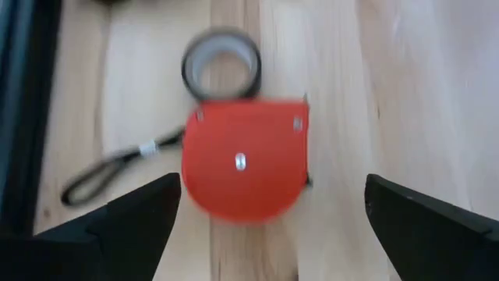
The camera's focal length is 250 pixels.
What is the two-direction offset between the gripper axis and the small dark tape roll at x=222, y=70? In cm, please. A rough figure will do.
left 3; up 4

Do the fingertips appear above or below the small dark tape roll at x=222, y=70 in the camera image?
below

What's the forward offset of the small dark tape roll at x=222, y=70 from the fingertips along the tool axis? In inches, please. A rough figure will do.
2

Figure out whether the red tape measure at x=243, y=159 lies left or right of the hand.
left

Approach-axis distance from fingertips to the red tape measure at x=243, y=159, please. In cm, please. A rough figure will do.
1

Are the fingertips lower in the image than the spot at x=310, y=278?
no

